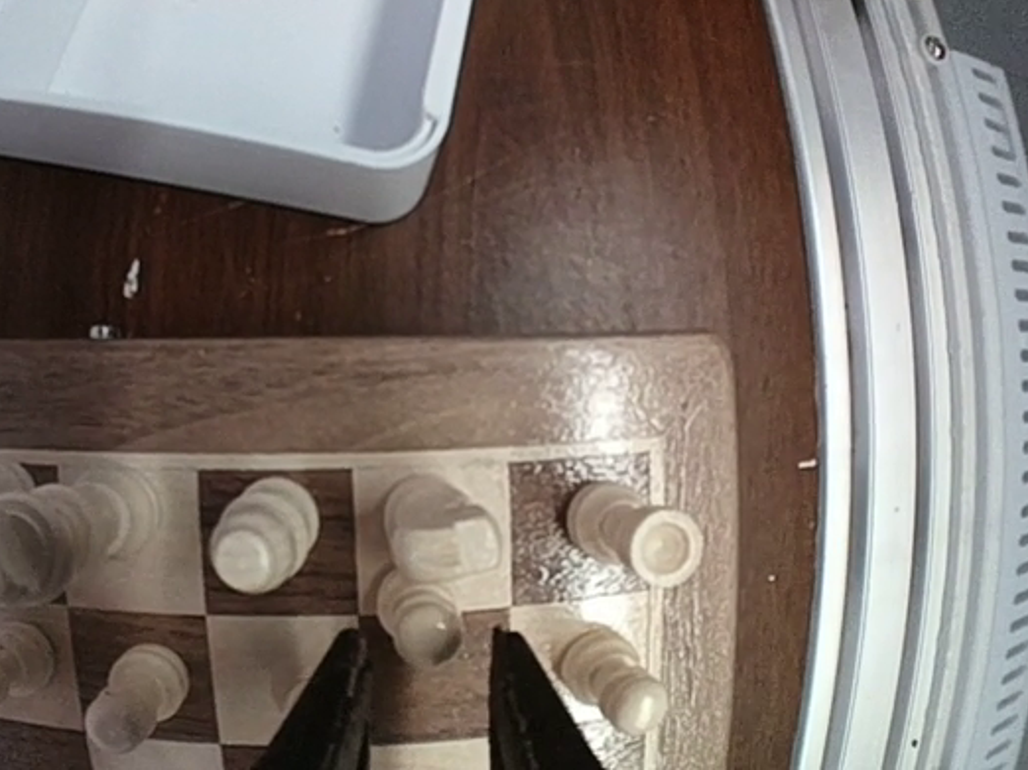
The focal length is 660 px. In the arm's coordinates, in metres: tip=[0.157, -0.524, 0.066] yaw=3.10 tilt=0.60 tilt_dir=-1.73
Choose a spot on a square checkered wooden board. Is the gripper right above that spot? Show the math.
Square checkered wooden board: pixel (247, 646)
Where the gripper would land: (432, 656)
Offset right in the image ≈ -0.035 m
Offset up in the image ≈ -0.008 m
Image right, in the arm's axes = (cos(yaw), sin(yaw)) = (cos(3.10), sin(3.10)) = (-0.999, 0.042)
Image up, in the arm's axes = (-sin(yaw), cos(yaw)) = (-0.042, -0.999)
Move = offset right × image right + offset up × image up = -0.035 × (-0.999, 0.042) + (-0.008) × (-0.042, -0.999) = (0.035, 0.007) m
Target = tip + move = (0.157, -0.524) + (0.035, 0.007) = (0.192, -0.517) m
Length of the move = √(0.035² + 0.007²) = 0.036 m
Lined up (within 0.02 m)? 0.036 ≥ 0.02, so no
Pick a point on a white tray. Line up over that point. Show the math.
White tray: pixel (207, 6)
Where the gripper would land: (432, 656)
Offset right in the image ≈ -0.058 m
Offset up in the image ≈ 0.144 m
Image right, in the arm's axes = (cos(yaw), sin(yaw)) = (cos(3.10), sin(3.10)) = (-0.999, 0.042)
Image up, in the arm's axes = (-sin(yaw), cos(yaw)) = (-0.042, -0.999)
Move = offset right × image right + offset up × image up = -0.058 × (-0.999, 0.042) + 0.144 × (-0.042, -0.999) = (0.052, -0.146) m
Target = tip + move = (0.157, -0.524) + (0.052, -0.146) = (0.209, -0.670) m
Length of the move = √(0.052² + (-0.146)²) = 0.155 m
Already lined up (within 0.02 m)? 0.155 ≥ 0.02, so no
